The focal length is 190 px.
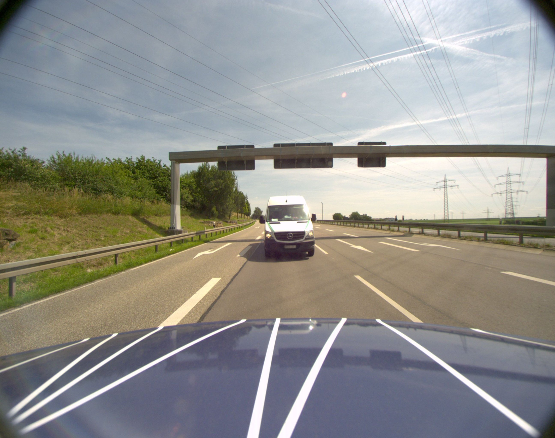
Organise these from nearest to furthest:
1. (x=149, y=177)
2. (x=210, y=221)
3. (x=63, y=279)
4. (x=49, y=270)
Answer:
(x=49, y=270)
(x=63, y=279)
(x=149, y=177)
(x=210, y=221)

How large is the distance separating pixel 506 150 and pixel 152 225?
26248 mm

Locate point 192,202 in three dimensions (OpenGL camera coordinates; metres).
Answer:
(-10.81, 2.31, -24.39)

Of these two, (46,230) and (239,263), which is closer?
(239,263)

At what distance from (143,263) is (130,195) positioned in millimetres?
9991

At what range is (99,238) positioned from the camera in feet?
30.9

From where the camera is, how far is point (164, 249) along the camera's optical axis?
460 inches

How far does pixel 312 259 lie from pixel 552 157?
2092cm

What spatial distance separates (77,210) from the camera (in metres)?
10.0

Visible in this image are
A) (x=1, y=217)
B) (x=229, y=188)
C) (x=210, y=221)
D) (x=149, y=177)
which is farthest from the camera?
(x=229, y=188)

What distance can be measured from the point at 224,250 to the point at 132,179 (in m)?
14.0

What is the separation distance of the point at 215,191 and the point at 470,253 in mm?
25538

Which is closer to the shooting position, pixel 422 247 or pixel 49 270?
pixel 49 270

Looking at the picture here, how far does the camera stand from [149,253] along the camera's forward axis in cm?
1025

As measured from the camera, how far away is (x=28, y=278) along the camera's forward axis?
4378mm

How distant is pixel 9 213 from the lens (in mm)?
7614

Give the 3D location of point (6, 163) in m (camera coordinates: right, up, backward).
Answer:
(-12.53, 2.67, -8.98)

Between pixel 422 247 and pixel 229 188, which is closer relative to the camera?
pixel 422 247

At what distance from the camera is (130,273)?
6.45 metres

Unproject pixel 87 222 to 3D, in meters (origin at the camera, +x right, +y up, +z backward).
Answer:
(-9.86, -0.09, -10.06)

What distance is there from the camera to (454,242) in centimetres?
992

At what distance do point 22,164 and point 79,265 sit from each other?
8268mm

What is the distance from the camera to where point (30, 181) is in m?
9.49
